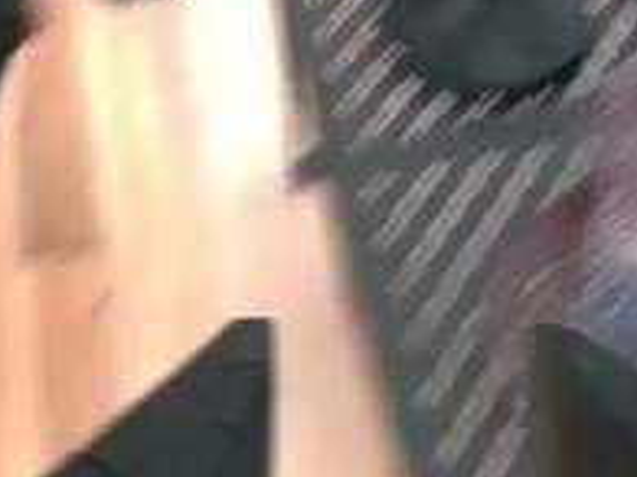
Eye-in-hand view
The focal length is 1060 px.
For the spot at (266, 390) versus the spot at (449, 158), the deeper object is the spot at (449, 158).
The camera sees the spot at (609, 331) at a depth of 27.5 centimeters.
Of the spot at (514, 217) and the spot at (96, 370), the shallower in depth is the spot at (514, 217).
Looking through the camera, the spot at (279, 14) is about 34.8 centimeters away.
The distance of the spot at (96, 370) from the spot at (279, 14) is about 16.6 centimeters.
